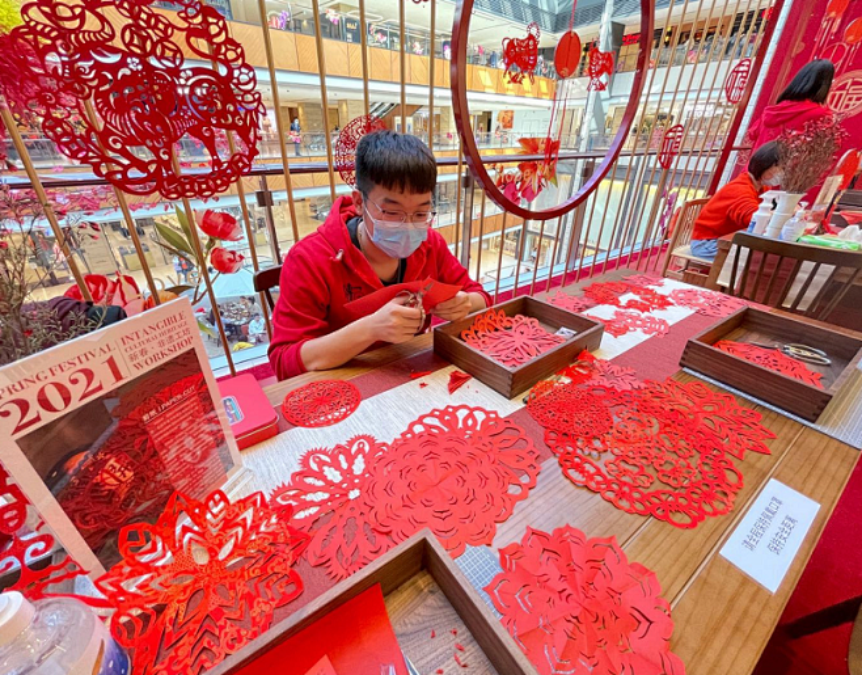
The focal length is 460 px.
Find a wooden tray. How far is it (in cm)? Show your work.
Location: (531, 367)
Opposite edges: (436, 353), (603, 332)
Size in the image = sqrt((603 - 436)^2 + (353 - 332)^2) = 168 px
Physical size ≈ 32.9 cm
Depth = focal length * physical size / size in the image = 460 * 32.9 / 168 = 90.1 cm
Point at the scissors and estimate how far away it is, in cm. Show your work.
Location: (799, 353)
Opposite edges: (752, 342), (831, 359)
Size in the image = sqrt((831 - 752)^2 + (359 - 342)^2) = 81 px
Physical size ≈ 16.5 cm
Depth = focal length * physical size / size in the image = 460 * 16.5 / 81 = 93.7 cm
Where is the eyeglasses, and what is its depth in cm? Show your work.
Location: (404, 215)
Opposite edges: (366, 201), (432, 220)
Size in the image = sqrt((432 - 366)^2 + (220 - 201)^2) = 69 px
Physical size ≈ 15.1 cm
Depth = focal length * physical size / size in the image = 460 * 15.1 / 69 = 100.7 cm
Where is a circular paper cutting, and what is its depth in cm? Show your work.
Location: (321, 404)
Opposite edges: (282, 410), (359, 395)
Size in the image = sqrt((359 - 282)^2 + (410 - 395)^2) = 78 px
Physical size ≈ 14.0 cm
Depth = focal length * physical size / size in the image = 460 * 14.0 / 78 = 82.6 cm
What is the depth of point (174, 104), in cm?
82.4
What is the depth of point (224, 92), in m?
0.861
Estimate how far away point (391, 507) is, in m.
0.620
